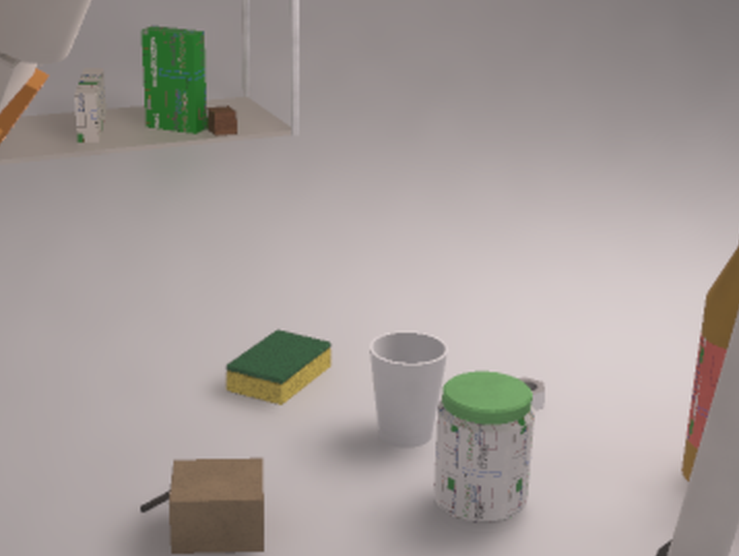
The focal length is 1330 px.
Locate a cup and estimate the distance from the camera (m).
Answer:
(407,385), 1.297 m

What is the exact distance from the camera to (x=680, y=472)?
4.262 feet

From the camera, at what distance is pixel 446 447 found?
1189mm

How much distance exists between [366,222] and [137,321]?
1.526ft

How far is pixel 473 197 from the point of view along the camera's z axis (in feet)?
6.806

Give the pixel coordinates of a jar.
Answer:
(484, 447)

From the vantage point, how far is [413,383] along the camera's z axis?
1.296m

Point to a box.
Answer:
(217, 505)

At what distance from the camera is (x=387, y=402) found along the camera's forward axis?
51.78 inches

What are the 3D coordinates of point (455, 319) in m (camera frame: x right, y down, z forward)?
(0.106, 0.051, 1.635)

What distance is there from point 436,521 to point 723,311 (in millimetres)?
323

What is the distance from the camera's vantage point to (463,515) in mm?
1200

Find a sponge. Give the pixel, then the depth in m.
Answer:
[277,366], 1.427 m

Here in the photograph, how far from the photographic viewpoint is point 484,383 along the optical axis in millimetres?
1209

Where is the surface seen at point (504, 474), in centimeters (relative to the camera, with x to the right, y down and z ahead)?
(12.1, 17.6, 118.2)

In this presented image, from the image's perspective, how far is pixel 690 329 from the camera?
5.321 ft
